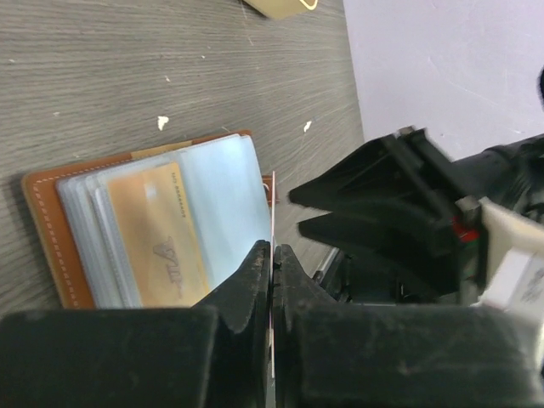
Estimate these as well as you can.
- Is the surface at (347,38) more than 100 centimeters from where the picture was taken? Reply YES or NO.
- NO.
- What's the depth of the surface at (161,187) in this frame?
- 18.2 centimeters.
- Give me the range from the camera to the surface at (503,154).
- 21.7 centimeters.
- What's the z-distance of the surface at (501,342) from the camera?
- 3.1 centimeters.
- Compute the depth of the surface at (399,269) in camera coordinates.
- 23.0 centimeters.
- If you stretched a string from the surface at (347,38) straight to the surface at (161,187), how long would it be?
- 53.4 centimeters.
